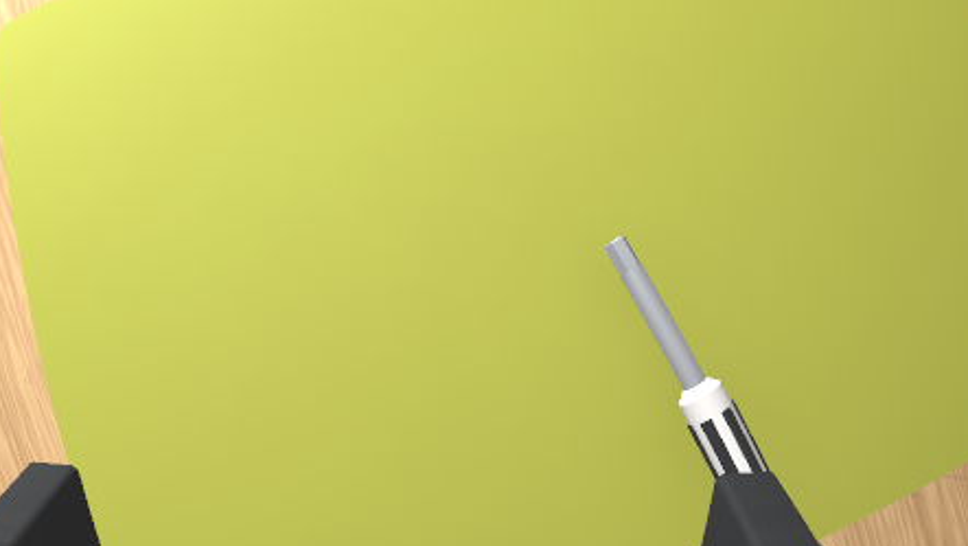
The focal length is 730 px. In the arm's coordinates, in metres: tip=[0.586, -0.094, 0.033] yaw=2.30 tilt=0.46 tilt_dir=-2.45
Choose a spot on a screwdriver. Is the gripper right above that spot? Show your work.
Screwdriver: pixel (699, 393)
Spot straight below the gripper: (421, 450)
Gap right in the picture ≈ 0.081 m
Gap up in the picture ≈ 0.017 m
Picture right, in the arm's axes = (cos(yaw), sin(yaw)) = (cos(2.30), sin(2.30)) = (-0.666, 0.746)
Picture up, in the arm's axes = (-sin(yaw), cos(yaw)) = (-0.746, -0.666)
Move = gap right × picture right + gap up × picture up = 0.081 × (-0.666, 0.746) + 0.017 × (-0.746, -0.666) = (-0.067, 0.049) m
New position = tip + move = (0.586, -0.094) + (-0.067, 0.049) = (0.519, -0.045) m
Distance to move = √((-0.067)² + 0.049²) = 0.083 m
Lined up (within 0.02 m)? 0.083 ≥ 0.02, so no
